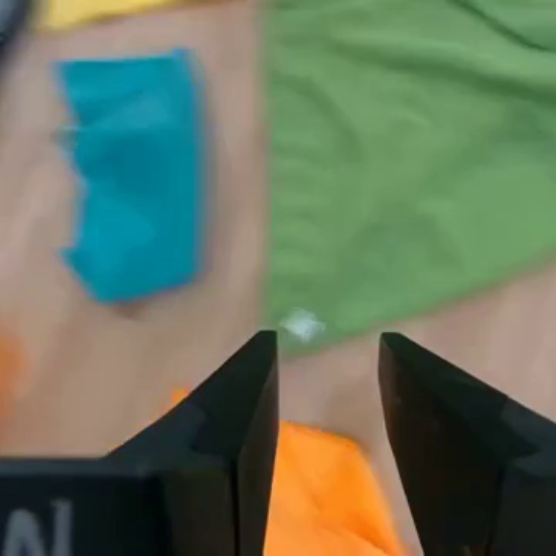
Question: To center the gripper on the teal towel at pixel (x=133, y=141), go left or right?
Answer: Left

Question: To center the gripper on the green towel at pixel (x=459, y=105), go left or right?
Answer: Right

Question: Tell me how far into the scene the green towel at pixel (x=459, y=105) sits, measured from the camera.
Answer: About 41.0 centimetres

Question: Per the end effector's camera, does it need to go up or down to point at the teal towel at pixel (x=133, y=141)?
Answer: Up

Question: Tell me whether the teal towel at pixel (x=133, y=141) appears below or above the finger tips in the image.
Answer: Above

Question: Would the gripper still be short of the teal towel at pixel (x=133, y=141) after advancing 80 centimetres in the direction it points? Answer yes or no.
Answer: No

